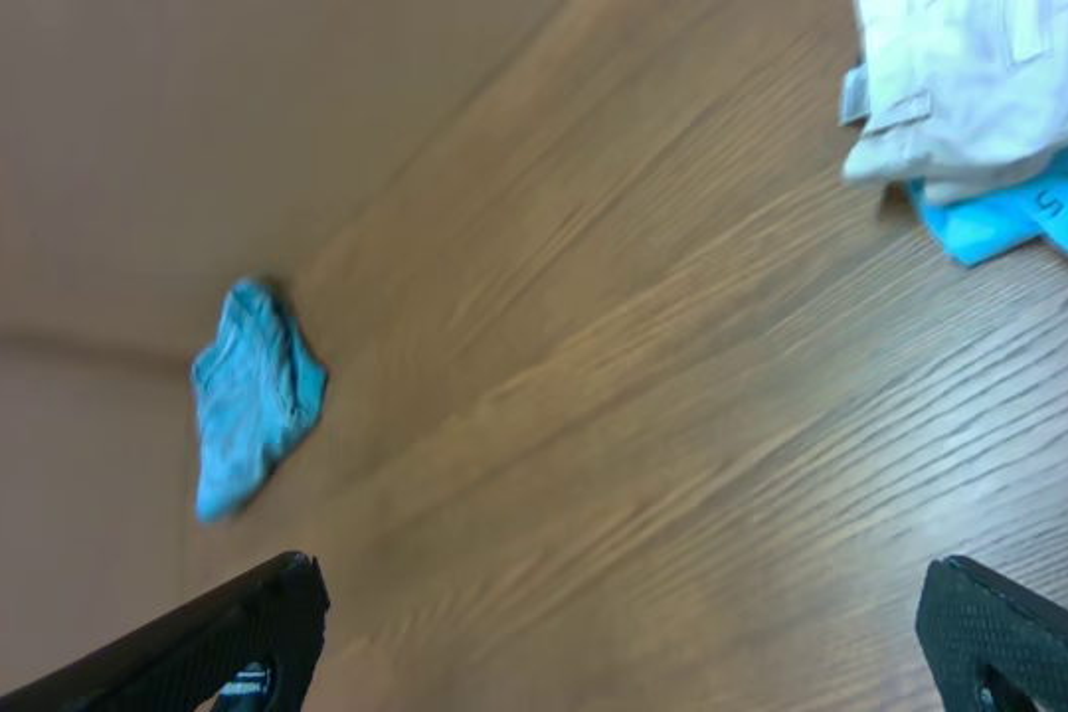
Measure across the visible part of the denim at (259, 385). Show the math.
True size ≈ 27.8 cm
Opposite edges: (256, 281), (262, 483)
Size in the image = √((262 − 256)² + (483 − 281)²) = 202 px
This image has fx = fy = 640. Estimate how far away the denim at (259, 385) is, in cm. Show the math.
Distance = focal length × true size ÷ size in the image = 640 × 27.8 ÷ 202 = 88.1 cm
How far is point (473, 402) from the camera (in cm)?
64.0
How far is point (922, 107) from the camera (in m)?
0.35
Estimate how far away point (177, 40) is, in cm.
63.8
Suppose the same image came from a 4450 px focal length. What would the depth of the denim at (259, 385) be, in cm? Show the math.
Distance = focal length × true size ÷ size in the image = 4450 × 27.8 ÷ 202 = 612.4 cm
